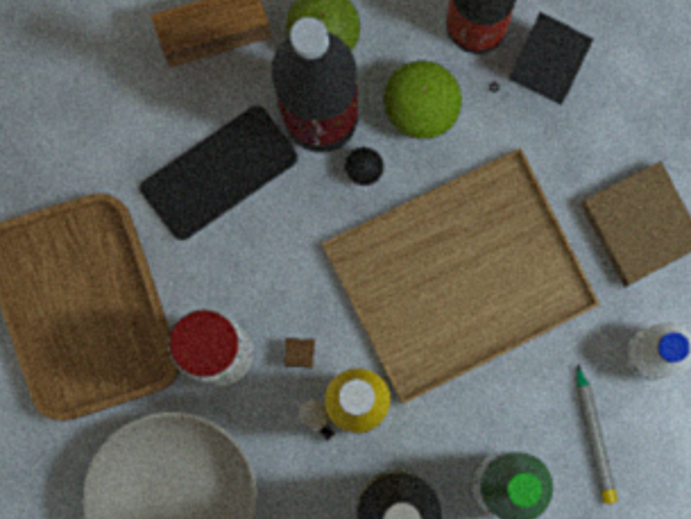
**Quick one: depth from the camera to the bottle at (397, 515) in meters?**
1.20 m

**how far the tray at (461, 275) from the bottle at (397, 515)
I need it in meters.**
0.38 m

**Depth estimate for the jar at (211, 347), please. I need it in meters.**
1.36 m

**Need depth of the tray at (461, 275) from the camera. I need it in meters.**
1.52 m

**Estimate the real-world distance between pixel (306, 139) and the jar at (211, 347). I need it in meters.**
0.25 m

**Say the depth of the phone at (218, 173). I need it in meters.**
1.53 m

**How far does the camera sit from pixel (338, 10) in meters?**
1.49 m

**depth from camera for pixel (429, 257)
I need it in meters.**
1.52 m

